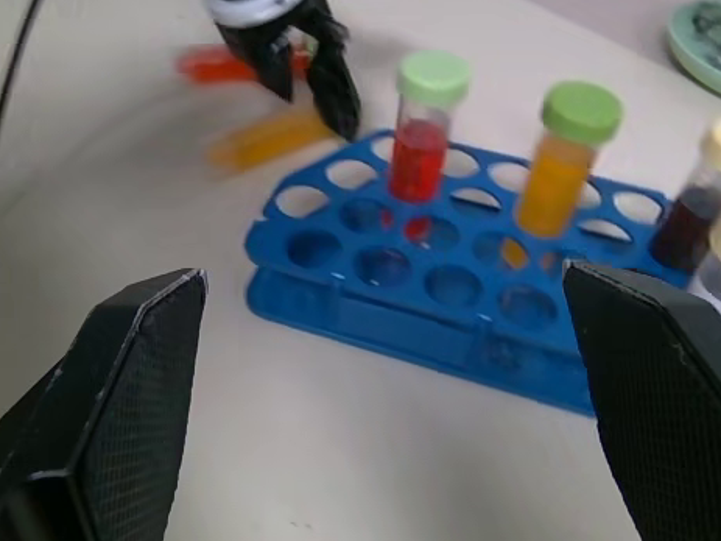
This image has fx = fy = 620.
**Question:** Hey, how would you shift the blue rack at [377, 273] so it ends up where the green cap at [581, 111] is? Use the camera's left/right, up/down and forward/back. (in centimeters)
**Answer:** 8.6 cm to the right / 7.2 cm up / 3.6 cm back.

**Question:** Would you say the green cap at [581, 111] is wider than 2 cm? Answer yes or no.
**Answer:** Yes.

